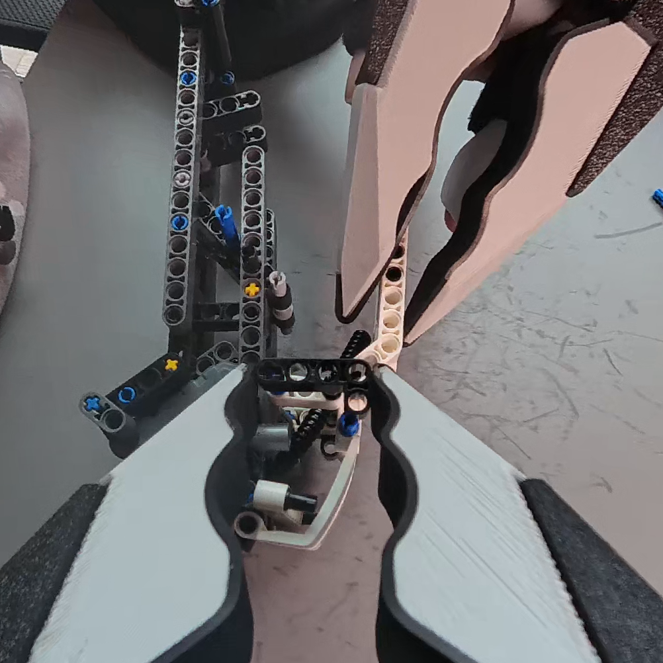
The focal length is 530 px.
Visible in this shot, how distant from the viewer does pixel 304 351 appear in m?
0.231

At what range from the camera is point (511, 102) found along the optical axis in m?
0.174

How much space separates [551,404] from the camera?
23.8 cm

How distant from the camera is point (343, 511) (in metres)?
0.198

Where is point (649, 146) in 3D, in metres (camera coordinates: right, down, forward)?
(0.181, -0.100, 0.334)

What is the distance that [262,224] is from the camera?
0.177m

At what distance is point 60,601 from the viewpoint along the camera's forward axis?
2.60 inches

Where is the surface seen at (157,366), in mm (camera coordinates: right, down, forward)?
(-52, 12, 159)

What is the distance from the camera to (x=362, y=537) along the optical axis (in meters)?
0.194

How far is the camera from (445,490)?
0.294 ft

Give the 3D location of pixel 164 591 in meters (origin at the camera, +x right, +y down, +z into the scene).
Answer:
(-0.023, 0.036, 0.068)

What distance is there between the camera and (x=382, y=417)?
12.3cm
